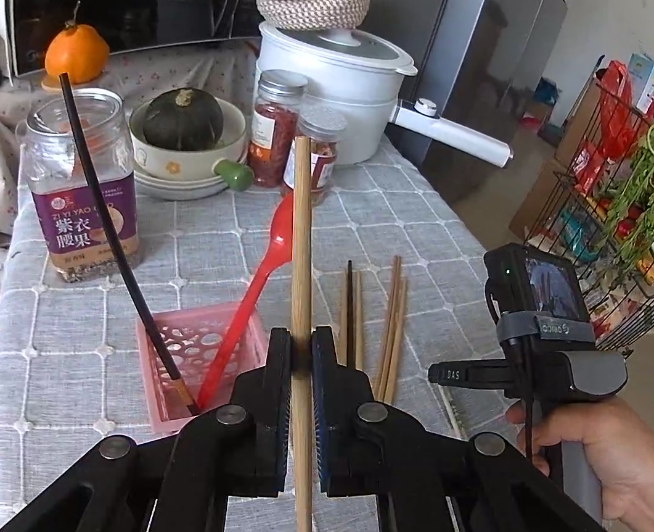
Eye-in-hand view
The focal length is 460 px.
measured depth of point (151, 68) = 53.4 centimeters
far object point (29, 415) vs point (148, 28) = Point (148, 28)
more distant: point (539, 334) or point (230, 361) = Point (230, 361)
